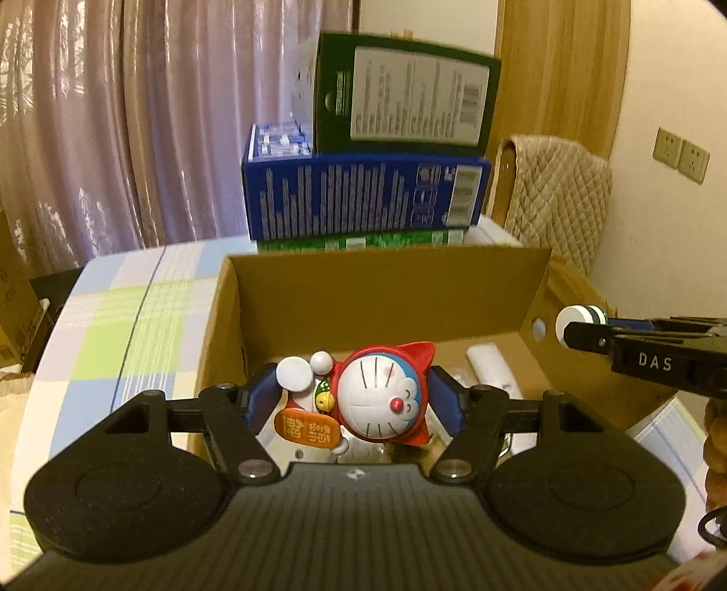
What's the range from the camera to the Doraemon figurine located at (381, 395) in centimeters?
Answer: 13 cm, roughly.
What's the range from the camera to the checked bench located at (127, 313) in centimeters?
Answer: 38 cm, roughly.
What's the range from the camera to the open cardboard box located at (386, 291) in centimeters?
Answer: 32 cm, roughly.
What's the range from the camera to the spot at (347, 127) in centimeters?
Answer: 31 cm, roughly.
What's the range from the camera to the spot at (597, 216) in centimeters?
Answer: 72 cm, roughly.
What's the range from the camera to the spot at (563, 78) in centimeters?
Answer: 54 cm, roughly.
